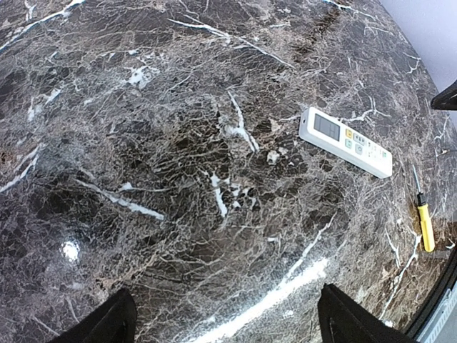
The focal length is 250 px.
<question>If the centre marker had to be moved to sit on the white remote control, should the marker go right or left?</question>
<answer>Right.</answer>
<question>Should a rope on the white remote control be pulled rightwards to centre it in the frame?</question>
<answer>No.</answer>
